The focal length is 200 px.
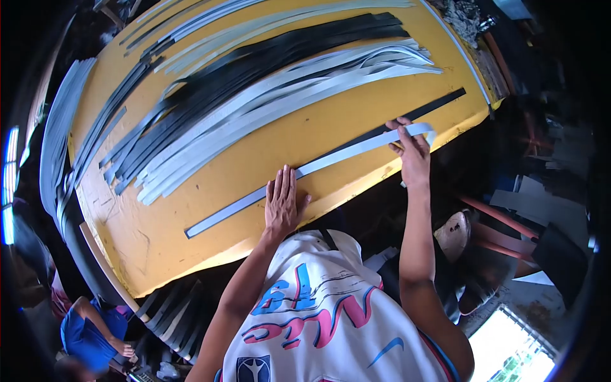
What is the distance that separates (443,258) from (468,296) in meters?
0.438

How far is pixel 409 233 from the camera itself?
374 millimetres

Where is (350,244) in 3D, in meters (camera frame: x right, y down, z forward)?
(0.137, 0.120, 0.541)

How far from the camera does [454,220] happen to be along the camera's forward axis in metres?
0.934

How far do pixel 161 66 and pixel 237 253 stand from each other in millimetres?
699

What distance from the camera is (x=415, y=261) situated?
1.141 ft

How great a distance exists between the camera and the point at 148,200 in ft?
1.567

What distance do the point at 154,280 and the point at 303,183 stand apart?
64.6 centimetres

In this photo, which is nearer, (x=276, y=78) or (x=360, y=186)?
(x=276, y=78)

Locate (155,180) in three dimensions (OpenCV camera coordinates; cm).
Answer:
(-44.1, -6.4, 46.7)

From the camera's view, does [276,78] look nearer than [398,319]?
No

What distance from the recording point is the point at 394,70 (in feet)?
1.553

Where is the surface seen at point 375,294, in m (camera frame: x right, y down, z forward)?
(0.121, 0.154, 0.284)

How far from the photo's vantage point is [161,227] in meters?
0.502

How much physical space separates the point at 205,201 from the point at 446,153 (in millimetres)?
1672

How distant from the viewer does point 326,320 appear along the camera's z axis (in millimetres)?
254

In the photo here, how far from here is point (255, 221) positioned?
20.93 inches

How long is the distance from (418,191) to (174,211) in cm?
64.0

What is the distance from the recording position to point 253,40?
0.427 meters

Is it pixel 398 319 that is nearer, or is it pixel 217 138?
pixel 398 319

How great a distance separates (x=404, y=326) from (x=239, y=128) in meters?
0.544
